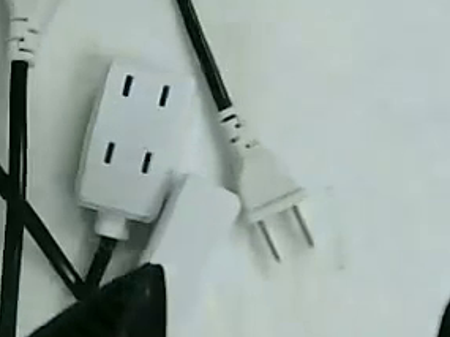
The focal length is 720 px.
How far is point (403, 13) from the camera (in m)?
0.247
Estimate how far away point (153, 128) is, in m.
0.232
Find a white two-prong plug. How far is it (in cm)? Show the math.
Location: (269, 192)
Endpoints: (240, 198), (282, 167)
Size in the image = sqrt((282 - 240)**2 + (198 - 167)**2) = 52 px
True size ~ 1.8 cm
Depth = focal length * true size / size in the image = 720 * 1.8 / 52 = 24.9 cm
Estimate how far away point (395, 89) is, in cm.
24.6
